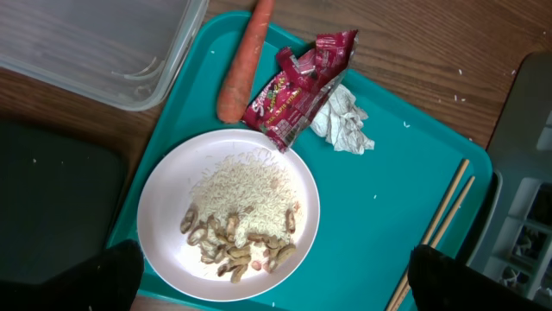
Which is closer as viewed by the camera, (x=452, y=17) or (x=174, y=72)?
(x=174, y=72)

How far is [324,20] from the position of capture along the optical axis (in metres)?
0.30

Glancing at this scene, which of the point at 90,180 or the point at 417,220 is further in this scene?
the point at 417,220

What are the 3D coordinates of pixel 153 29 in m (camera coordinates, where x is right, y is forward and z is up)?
(-0.115, 0.261, 0.119)

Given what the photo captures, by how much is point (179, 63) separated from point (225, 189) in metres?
0.13

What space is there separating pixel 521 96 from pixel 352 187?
262 mm

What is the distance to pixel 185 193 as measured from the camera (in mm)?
286

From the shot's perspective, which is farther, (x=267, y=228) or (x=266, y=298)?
(x=266, y=298)

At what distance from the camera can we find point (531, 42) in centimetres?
37.7

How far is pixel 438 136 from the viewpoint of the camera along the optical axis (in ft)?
1.17

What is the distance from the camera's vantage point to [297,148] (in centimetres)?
31.4

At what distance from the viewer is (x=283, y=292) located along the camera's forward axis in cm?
34.0

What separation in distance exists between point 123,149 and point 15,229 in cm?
11.8

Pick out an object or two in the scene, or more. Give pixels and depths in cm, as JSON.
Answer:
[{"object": "teal tray", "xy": [379, 217], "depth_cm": 35.6}, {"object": "chopsticks", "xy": [443, 226], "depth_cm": 38.2}, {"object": "red snack wrapper", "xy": [297, 86], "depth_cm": 28.1}, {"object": "white plate", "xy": [165, 225], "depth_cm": 28.4}, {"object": "carrot", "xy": [246, 64], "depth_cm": 25.8}, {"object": "paper ball", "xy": [345, 125], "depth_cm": 28.2}]

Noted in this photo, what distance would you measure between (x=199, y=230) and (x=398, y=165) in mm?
249

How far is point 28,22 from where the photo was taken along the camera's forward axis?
9.35 inches

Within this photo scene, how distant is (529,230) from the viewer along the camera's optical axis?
0.33 meters

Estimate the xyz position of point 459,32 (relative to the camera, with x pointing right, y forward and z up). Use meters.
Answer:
(0.229, 0.347, 0.155)
